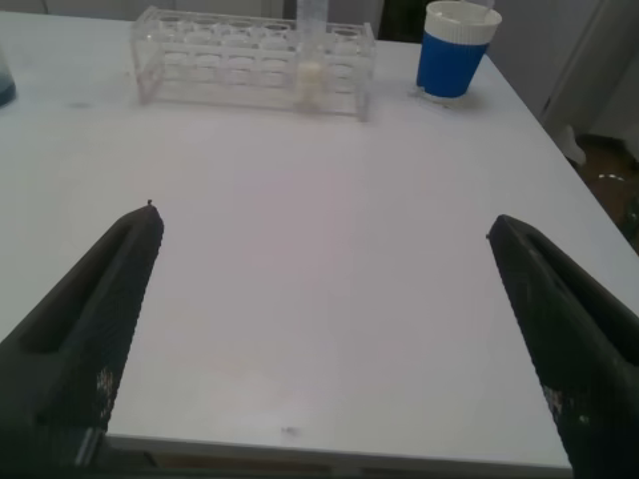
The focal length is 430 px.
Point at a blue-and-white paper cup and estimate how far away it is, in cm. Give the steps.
Pixel: (462, 24)
Opposite edges: (423, 46), (482, 55)
Size in the image = sqrt((482 - 423)**2 + (55 - 46)**2) = 60 px
Real size ~ 6.2 cm
Distance from the camera = focal length * real size / size in the image = 430 * 6.2 / 60 = 44.4 cm
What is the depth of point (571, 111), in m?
1.580
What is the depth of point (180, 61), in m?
0.445
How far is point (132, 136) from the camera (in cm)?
40.7
